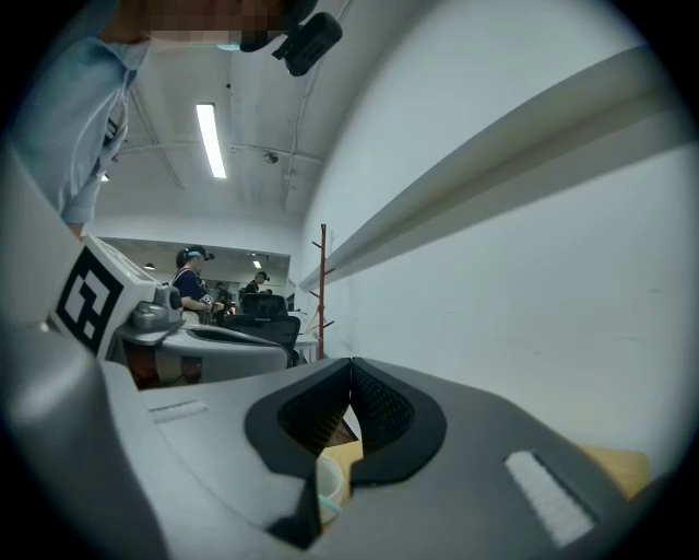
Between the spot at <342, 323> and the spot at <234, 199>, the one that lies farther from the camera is the spot at <234, 199>.
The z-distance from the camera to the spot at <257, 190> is 2.7 meters.
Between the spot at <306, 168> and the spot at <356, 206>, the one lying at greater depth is the spot at <306, 168>.
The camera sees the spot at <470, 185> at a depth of 0.4 meters.
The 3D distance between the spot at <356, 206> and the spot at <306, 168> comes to 1.9 meters.
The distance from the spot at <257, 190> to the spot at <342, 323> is 3.0 meters.
